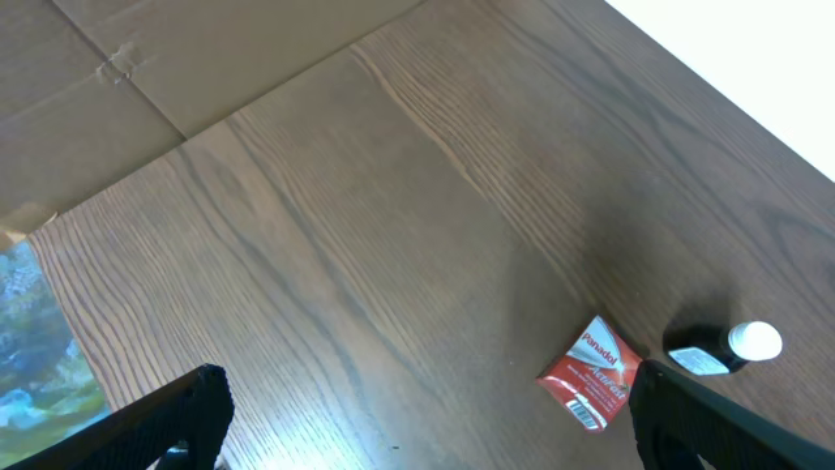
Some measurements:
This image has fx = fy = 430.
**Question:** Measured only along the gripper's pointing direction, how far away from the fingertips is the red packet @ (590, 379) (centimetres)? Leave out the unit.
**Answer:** 22.7

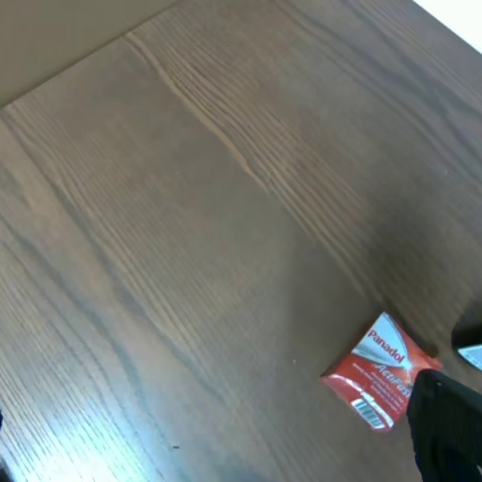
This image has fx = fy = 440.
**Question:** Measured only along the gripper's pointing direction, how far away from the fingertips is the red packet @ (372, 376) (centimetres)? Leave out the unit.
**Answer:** 23.0

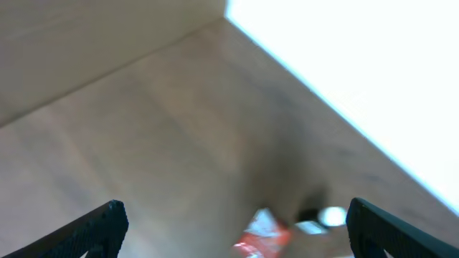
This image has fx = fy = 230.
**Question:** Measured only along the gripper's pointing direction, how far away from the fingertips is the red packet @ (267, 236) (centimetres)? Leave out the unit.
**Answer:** 22.4

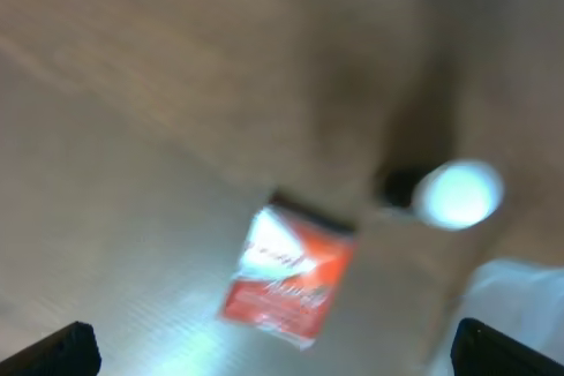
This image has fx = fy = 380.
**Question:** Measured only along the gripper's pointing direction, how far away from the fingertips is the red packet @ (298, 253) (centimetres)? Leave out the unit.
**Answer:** 14.6

